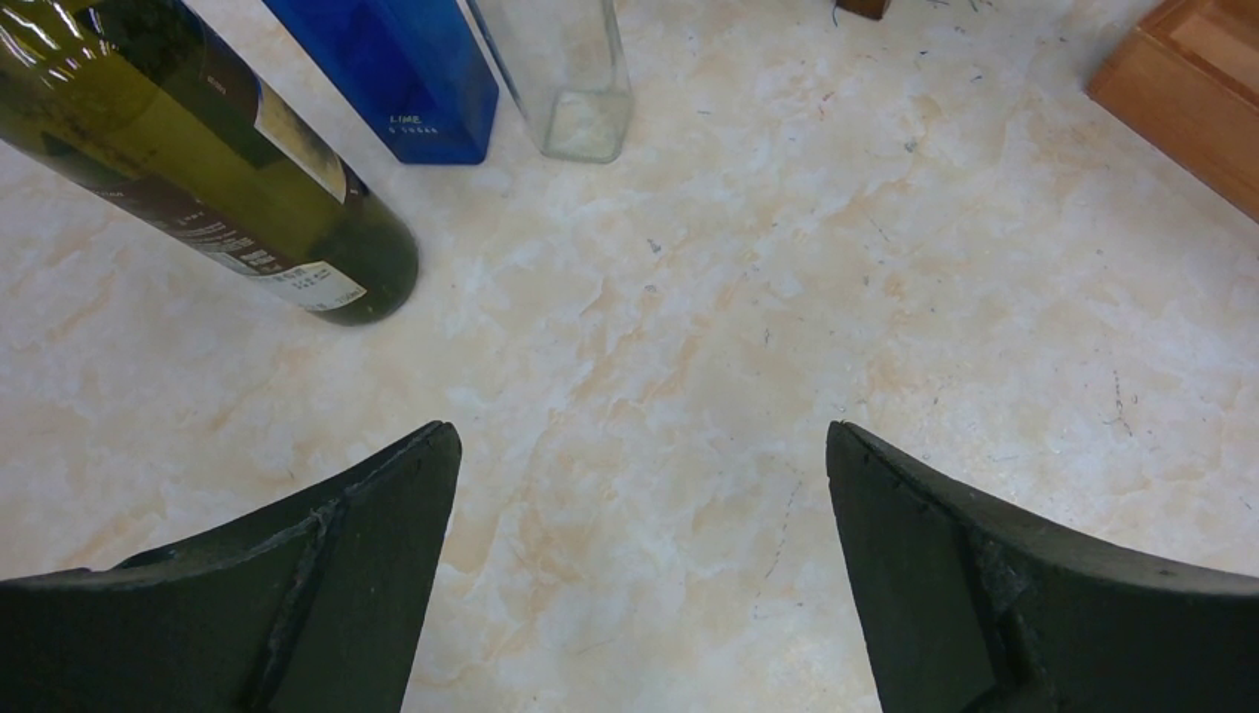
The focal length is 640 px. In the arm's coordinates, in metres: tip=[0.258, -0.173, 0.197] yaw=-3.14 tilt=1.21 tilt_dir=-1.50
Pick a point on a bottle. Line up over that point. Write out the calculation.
Bottle: pixel (137, 107)
Spot straight below the gripper: (702, 513)
Error right in the picture ≈ -0.169 m
Error up in the picture ≈ 0.114 m
Picture right, in the arm's axes = (cos(yaw), sin(yaw)) = (cos(-3.14), sin(-3.14)) = (-1.000, -0.002)
Picture up, in the arm's axes = (-sin(yaw), cos(yaw)) = (0.002, -1.000)
Move = error right × picture right + error up × picture up = -0.169 × (-1.000, -0.002) + 0.114 × (0.002, -1.000) = (0.169, -0.114) m
Target = tip + move = (0.258, -0.173) + (0.169, -0.114) = (0.427, -0.287) m
Length of the move = √(0.169² + (-0.114)²) = 0.204 m
Lined up before the move (within 0.02 m)? 0.204 ≥ 0.02, so no
